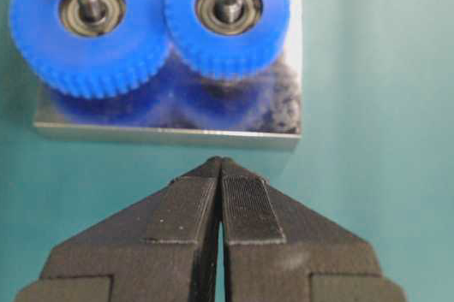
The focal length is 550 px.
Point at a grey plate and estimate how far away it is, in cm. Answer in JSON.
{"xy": [166, 132], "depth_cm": 30.0}
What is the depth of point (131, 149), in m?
0.312
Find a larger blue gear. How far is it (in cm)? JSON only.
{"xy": [44, 47], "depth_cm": 26.0}
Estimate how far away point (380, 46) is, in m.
0.341
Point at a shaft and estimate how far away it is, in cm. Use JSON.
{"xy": [229, 8], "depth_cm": 26.1}
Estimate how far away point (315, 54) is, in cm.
33.7
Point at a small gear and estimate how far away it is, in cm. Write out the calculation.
Location: (192, 40)
Edges: (165, 17), (289, 17)
Size in the image = 289 - 165 = 124 px
True size ≈ 6.0 cm
Depth = focal length · true size / size in the image = 550 · 6.0 / 124 = 26.6 cm
